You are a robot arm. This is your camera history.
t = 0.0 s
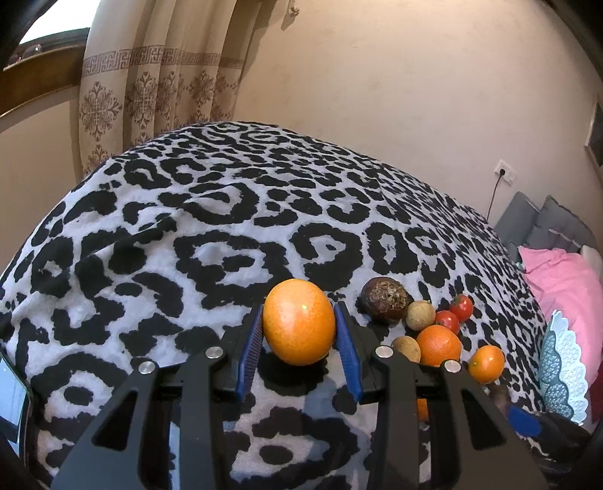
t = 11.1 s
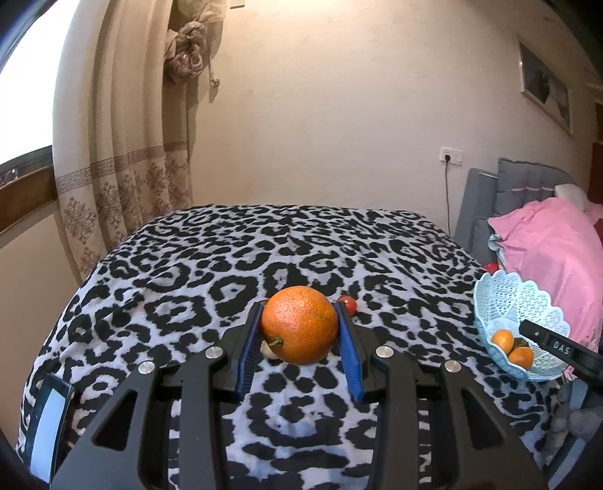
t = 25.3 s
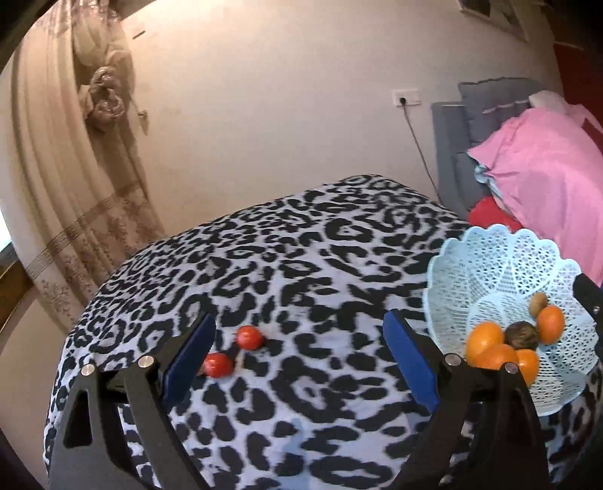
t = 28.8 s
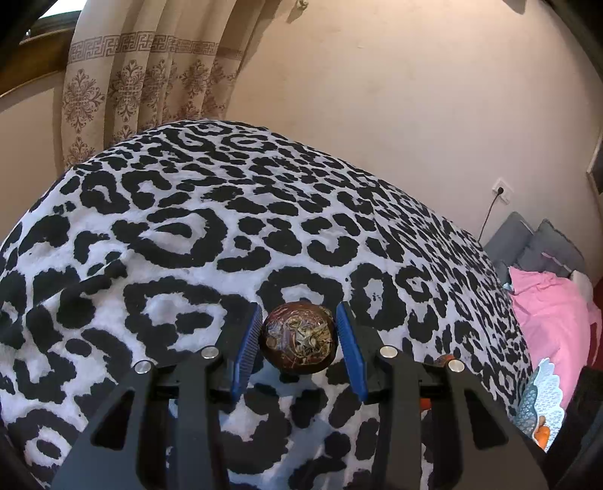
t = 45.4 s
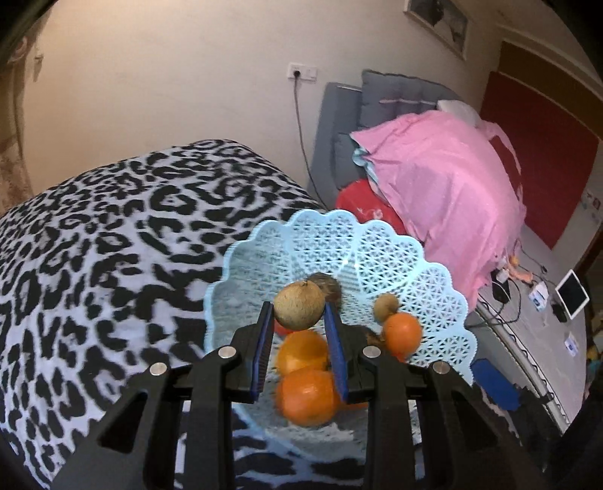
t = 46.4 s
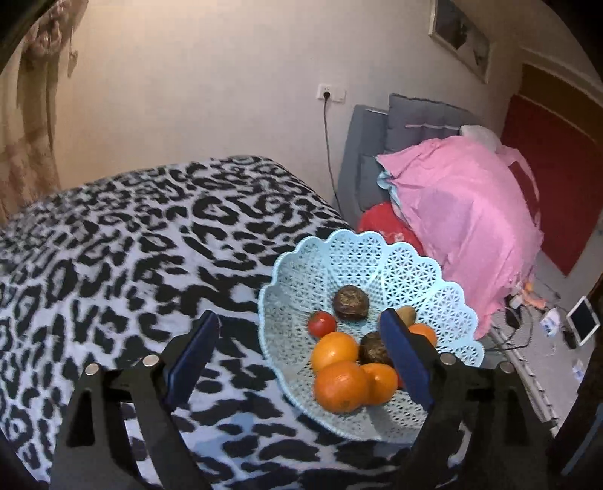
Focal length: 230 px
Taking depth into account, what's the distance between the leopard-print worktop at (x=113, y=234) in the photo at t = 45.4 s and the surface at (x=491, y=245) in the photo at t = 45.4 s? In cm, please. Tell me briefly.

About 104.6 cm apart.

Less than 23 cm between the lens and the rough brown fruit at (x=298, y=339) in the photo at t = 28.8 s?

Yes

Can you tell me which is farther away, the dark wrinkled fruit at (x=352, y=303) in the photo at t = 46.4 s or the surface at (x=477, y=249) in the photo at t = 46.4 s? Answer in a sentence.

The surface at (x=477, y=249) in the photo at t = 46.4 s is more distant.

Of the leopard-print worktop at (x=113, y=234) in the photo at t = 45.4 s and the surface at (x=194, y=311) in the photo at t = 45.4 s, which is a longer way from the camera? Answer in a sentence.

The leopard-print worktop at (x=113, y=234) in the photo at t = 45.4 s is the farther one.

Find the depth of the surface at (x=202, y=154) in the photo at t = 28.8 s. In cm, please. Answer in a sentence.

That's 26.1 cm.

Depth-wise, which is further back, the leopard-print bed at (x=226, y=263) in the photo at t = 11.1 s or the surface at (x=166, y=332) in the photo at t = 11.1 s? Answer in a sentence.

The leopard-print bed at (x=226, y=263) in the photo at t = 11.1 s is the farther one.

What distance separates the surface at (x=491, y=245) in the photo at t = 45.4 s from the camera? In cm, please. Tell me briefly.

Close to 64.7 cm.

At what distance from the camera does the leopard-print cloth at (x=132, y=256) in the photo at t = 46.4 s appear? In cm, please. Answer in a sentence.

I'd estimate 23.0 cm.

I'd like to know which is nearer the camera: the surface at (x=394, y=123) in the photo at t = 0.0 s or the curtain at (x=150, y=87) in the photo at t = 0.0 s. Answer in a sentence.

The curtain at (x=150, y=87) in the photo at t = 0.0 s is in front.

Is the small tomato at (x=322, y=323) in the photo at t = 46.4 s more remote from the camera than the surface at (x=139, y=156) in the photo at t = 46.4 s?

No

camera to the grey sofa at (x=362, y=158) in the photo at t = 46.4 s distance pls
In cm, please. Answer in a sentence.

The depth is 122.1 cm.

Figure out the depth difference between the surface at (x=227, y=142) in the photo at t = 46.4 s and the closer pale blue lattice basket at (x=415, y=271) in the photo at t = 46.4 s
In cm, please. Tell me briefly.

78.5 cm.

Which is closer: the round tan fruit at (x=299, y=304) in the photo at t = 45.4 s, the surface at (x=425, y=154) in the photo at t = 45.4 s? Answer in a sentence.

The round tan fruit at (x=299, y=304) in the photo at t = 45.4 s is nearer.

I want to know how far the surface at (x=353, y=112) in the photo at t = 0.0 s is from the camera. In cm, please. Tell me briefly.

Approximately 94.9 cm.

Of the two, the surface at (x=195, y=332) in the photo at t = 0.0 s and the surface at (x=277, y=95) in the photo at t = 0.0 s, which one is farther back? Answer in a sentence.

The surface at (x=277, y=95) in the photo at t = 0.0 s sits farther back.

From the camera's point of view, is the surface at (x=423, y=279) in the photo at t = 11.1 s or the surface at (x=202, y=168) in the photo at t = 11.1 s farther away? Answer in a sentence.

The surface at (x=202, y=168) in the photo at t = 11.1 s sits farther back.

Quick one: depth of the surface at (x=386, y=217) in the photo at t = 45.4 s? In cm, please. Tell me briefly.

Close to 105.4 cm.

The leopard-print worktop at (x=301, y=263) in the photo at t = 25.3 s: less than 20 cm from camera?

No

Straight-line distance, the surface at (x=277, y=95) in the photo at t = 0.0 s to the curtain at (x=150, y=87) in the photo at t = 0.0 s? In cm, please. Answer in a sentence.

They're about 74.4 cm apart.

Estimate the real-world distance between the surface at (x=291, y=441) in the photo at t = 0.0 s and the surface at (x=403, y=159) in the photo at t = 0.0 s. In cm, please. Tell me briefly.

Roughly 121.2 cm in a straight line.

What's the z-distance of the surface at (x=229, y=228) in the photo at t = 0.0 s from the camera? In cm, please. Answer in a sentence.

The camera is 18.9 cm from the surface at (x=229, y=228) in the photo at t = 0.0 s.

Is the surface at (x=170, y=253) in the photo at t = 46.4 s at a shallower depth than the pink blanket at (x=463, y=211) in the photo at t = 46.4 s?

Yes

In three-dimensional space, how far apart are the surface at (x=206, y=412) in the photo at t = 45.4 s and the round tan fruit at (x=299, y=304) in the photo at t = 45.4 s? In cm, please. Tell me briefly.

7.1 cm or so.

